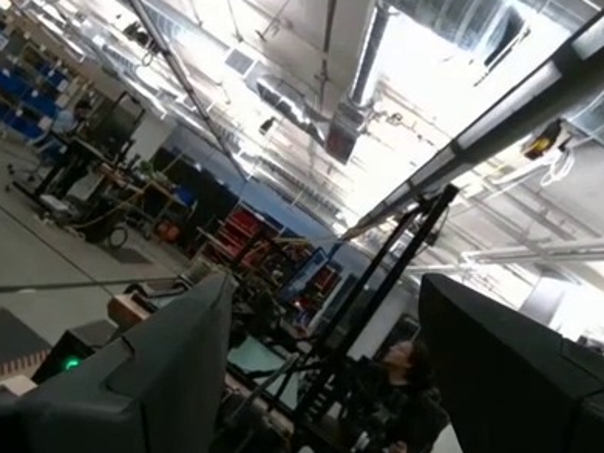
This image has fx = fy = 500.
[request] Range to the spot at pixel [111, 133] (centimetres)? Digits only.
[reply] 575.9
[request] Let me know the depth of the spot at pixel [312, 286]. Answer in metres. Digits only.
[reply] 5.242
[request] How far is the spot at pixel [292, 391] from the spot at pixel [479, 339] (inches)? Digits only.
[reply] 77.1
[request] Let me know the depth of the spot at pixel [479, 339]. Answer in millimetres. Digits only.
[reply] 82
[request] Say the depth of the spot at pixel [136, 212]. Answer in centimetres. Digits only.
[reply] 584.5
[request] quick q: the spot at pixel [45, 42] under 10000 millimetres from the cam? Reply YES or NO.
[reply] YES
